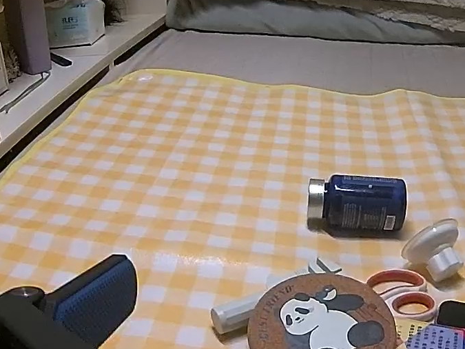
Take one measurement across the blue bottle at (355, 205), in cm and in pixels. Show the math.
Actual size ≈ 9.2 cm
Edges: (307, 204), (406, 207)
Size in the image = sqrt((406 - 307)^2 + (207 - 204)^2) = 99 px
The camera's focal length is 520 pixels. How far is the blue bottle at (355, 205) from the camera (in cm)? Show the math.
Distance from the camera = focal length * actual size / size in the image = 520 * 9.2 / 99 = 48.3 cm
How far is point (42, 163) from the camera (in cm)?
53.5
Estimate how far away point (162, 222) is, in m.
0.462
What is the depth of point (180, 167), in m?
0.565
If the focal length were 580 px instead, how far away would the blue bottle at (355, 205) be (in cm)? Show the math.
Distance from the camera = focal length * actual size / size in the image = 580 * 9.2 / 99 = 53.9 cm
